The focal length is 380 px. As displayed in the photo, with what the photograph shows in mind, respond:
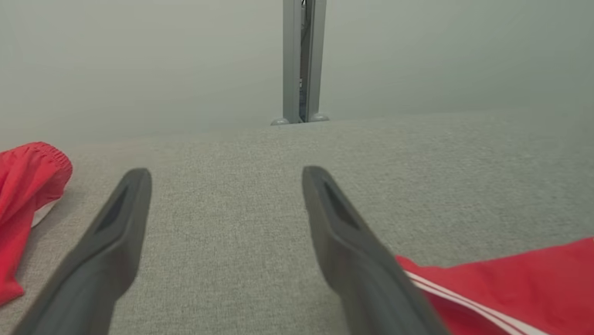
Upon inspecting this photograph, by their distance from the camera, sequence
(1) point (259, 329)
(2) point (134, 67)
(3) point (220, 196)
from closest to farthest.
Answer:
(1) point (259, 329)
(3) point (220, 196)
(2) point (134, 67)

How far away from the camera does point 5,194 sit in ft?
0.719

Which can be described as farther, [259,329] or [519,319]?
[259,329]

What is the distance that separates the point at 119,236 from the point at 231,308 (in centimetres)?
15.1

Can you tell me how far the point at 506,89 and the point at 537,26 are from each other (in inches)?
4.63

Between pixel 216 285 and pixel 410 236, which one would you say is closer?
pixel 216 285

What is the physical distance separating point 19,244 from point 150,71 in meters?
0.462

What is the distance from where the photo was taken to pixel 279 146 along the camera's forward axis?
1.236 ft

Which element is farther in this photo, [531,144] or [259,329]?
[531,144]

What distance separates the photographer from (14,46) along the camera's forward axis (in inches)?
21.85

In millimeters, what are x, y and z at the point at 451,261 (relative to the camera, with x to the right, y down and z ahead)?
(91, 56, 245)

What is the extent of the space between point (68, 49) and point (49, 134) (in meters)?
0.174

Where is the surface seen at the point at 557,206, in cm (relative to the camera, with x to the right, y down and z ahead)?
(18.1, 2.7, 29.5)

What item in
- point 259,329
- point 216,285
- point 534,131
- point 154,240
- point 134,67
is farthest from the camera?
point 134,67

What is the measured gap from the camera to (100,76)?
0.611 m

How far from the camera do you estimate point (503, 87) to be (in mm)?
767

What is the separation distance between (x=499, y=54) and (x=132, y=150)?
664 mm

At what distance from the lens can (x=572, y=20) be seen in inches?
28.24

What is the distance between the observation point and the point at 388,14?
2.156 feet

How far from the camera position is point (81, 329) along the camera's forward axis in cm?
5.8

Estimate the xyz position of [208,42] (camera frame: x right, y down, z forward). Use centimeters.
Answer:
(-14.8, -21.0, 61.6)

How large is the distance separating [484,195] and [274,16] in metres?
0.448

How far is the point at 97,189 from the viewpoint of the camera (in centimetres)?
30.5
